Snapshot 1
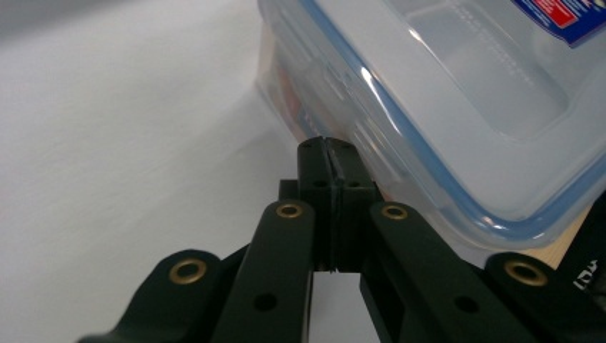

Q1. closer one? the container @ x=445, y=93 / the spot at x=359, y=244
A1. The spot at x=359, y=244.

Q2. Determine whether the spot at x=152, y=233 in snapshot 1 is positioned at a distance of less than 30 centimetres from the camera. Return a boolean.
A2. True

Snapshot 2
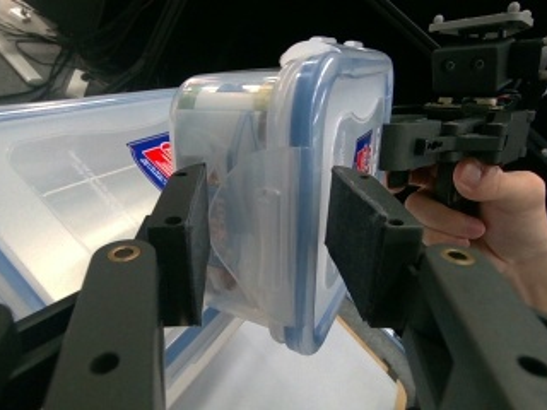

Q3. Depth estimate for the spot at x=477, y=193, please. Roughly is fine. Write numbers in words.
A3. Twenty-two centimetres.

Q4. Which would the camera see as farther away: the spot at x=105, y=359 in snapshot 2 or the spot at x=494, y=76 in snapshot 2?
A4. The spot at x=494, y=76 in snapshot 2.

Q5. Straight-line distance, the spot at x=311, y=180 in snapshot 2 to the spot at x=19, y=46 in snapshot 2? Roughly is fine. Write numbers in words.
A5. One hundred ninety-four centimetres.

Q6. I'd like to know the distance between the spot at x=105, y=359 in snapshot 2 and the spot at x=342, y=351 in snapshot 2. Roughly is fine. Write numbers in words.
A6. Fifty-nine centimetres.

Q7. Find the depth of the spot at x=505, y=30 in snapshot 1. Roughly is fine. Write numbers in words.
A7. Twenty-three centimetres.

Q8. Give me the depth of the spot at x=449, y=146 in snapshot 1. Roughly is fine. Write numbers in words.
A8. Seventeen centimetres.

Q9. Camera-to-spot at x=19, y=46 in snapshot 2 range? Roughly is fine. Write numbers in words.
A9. One hundred fifty-three centimetres.

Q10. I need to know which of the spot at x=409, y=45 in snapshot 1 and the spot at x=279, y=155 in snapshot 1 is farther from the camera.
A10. The spot at x=409, y=45 in snapshot 1.

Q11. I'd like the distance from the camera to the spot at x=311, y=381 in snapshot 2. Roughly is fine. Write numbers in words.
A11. Fifty-one centimetres.

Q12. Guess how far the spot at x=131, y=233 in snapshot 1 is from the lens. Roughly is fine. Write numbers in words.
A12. Eleven centimetres.

